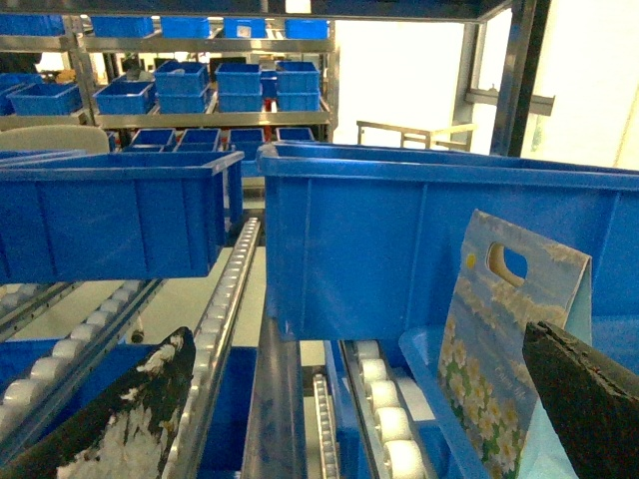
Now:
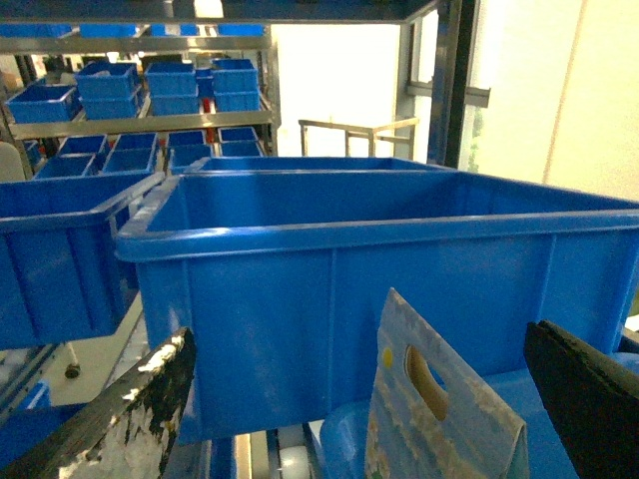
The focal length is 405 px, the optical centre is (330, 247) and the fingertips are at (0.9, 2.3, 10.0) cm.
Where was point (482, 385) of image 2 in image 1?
[557, 245]
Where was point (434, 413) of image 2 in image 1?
[513, 284]
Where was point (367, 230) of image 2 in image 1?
[455, 170]
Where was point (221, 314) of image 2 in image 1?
[330, 229]
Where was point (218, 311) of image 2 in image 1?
[328, 227]
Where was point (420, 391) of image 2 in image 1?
[500, 275]
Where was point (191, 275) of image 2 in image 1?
[312, 193]
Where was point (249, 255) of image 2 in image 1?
[358, 182]
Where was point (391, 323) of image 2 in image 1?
[476, 233]
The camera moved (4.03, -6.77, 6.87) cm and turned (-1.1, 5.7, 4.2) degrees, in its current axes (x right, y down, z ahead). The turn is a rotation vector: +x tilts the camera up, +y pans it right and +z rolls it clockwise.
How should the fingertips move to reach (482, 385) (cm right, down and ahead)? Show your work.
Match in image 1: (557, 245)
Lens distortion: small
Without the rotation = (557, 245) rotated by (1.1, -5.7, -4.2) degrees = (506, 223)
Disparity in y = 223 − 385 = -162 px
Pixels from centre = 223 − 247 = -24 px
Depth = (focal length × move down − pixels from centre × move ahead) / disparity = (405 × (-6.77) − (-24) × 6.87) / (-162) = (-2741.85 − (-164.88)) / (-162) = -2576.97 / (-162) = 15.9 cm
Right of the camera = (x − centre x) × depth / focal length = (482 − 330) × 15.9 / 405 = 6.0 cm
Down from the camera = (y − centre y) × depth / focal length = (385 − 247) × 15.9 / 405 = 5.4 cm
Offset = (right, down, depth) − fingertips = (6.0, 5.4, 15.9) − (0.9, 2.3, 10.0) = (5.1, 3.1, 5.9) cm
Is that point where the fingertips would close? no
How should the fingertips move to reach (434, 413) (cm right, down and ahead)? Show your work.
Match in image 1: (513, 284)
Lens distortion: small
Without the rotation = (513, 284) rotated by (1.1, -5.7, -4.2) degrees = (468, 263)
Disparity in y = 263 − 413 = -150 px
Pixels from centre = 263 − 247 = 16 px
Depth = (focal length × move down − pixels from centre × move ahead) / disparity = (405 × (-6.77) − 16 × 6.87) / (-150) = (-2741.85 − 109.92) / (-150) = -2851.77 / (-150) = 19.0 cm
Right of the camera = (x − centre x) × depth / focal length = (434 − 330) × 19.0 / 405 = 4.9 cm
Down from the camera = (y − centre y) × depth / focal length = (413 − 247) × 19.0 / 405 = 7.8 cm
Offset = (right, down, depth) − fingertips = (4.9, 7.8, 19.0) − (0.9, 2.3, 10.0) = (4.0, 5.5, 9.0) cm
Is that point where the fingertips would close? no
